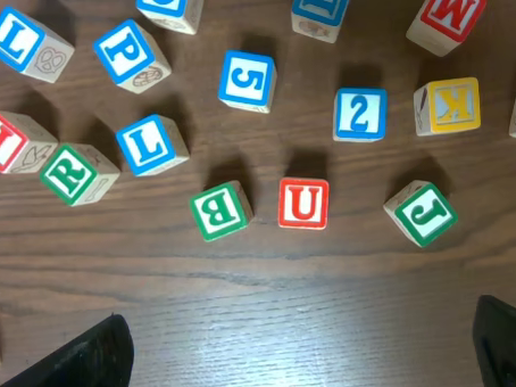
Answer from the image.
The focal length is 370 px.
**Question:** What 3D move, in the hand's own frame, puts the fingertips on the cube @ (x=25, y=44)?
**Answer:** Left by 0.165 m / up by 0.066 m / forward by 0.173 m.

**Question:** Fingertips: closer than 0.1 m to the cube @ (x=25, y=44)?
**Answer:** Nope.

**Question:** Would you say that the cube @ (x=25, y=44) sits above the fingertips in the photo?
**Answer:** Yep.

